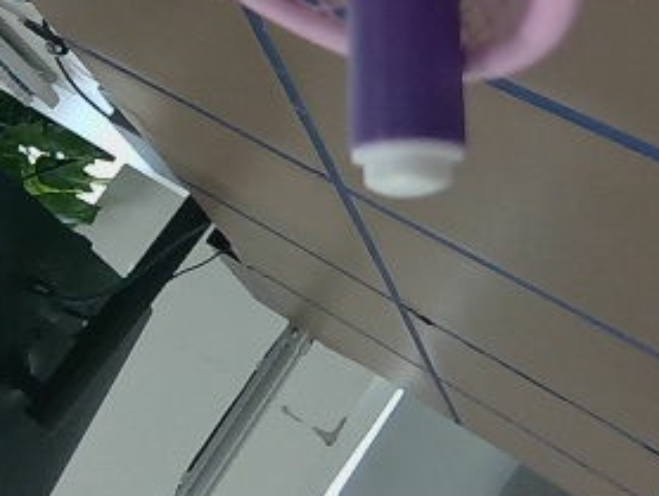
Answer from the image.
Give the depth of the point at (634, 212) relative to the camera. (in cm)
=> 44.0 centimetres
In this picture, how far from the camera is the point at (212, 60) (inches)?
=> 23.4 inches
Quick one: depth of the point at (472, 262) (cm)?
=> 64.6 centimetres
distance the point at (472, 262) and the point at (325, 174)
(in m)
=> 0.104 metres
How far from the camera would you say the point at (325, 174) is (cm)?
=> 67.1 centimetres
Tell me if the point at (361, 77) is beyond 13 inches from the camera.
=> no
